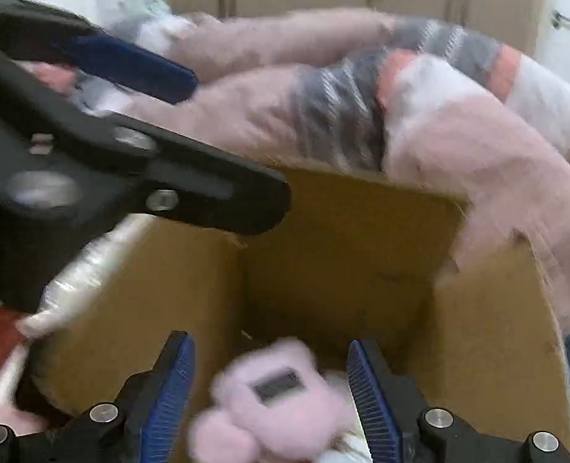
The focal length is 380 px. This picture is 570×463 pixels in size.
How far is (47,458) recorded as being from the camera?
2.33 inches

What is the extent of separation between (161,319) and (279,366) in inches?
3.39

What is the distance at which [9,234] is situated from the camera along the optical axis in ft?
0.126

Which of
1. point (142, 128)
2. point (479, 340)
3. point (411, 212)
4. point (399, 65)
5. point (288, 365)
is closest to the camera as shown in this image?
point (142, 128)

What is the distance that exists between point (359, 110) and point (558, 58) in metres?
2.411

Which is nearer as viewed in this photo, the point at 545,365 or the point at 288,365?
the point at 545,365

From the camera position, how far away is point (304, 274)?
251 millimetres

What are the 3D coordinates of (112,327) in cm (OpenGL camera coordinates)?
(-7.0, -3.9, -14.0)

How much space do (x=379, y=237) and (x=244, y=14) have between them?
2179 millimetres

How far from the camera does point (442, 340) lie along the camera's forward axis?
0.193 meters

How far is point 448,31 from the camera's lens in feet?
1.655

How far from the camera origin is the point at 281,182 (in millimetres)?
95

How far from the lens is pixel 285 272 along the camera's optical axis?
25.6cm

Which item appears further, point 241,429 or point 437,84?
point 437,84

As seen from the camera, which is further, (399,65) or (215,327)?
(399,65)

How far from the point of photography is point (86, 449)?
60mm

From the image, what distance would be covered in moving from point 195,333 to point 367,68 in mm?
441

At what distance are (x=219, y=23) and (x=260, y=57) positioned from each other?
0.399 ft

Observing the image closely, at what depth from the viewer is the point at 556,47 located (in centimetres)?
182.9

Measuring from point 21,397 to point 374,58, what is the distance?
1.900ft

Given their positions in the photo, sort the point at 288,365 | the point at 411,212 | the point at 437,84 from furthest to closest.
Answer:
1. the point at 437,84
2. the point at 288,365
3. the point at 411,212

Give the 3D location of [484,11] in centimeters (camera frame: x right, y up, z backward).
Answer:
(104.4, 114.7, -154.0)

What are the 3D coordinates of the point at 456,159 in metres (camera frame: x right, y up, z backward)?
(0.169, 0.072, -0.345)
